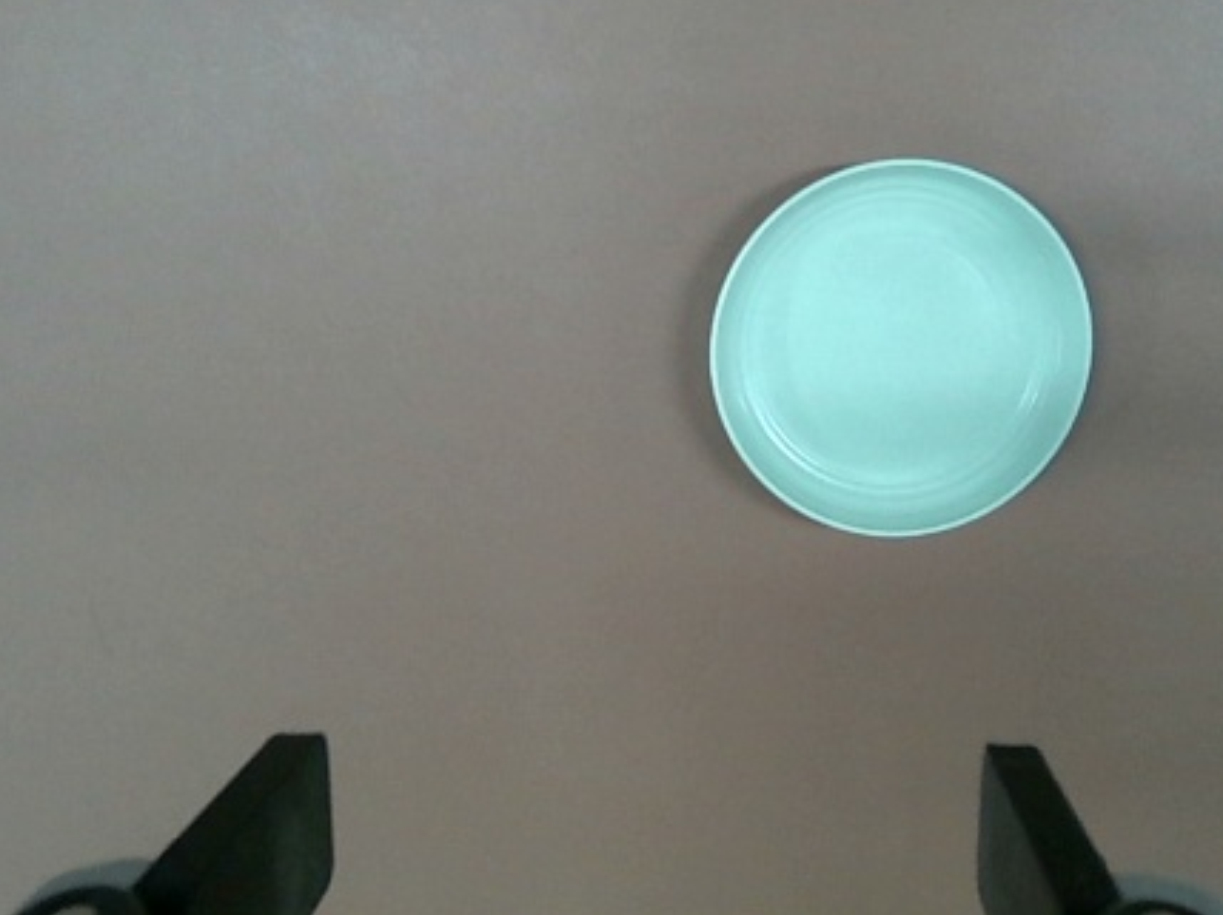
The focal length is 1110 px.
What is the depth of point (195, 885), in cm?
11.4
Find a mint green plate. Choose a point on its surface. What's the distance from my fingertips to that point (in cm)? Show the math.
Where the fingertips would meet: pixel (658, 800), depth ≈ 16.4 cm
Mint green plate: pixel (905, 314), depth ≈ 59.1 cm
Ahead = object depth - fingertip depth = 59.1 - 16.4 = 42.7 cm
Right of the fingertips ≈ 10.5 cm
Down from the fingertips ≈ -9.8 cm
Distance = √(ahead² + right² + down²) = √(42.7² + 10.5² + (-9.8)²) = 45.1 cm
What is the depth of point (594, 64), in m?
0.563
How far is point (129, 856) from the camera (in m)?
0.646
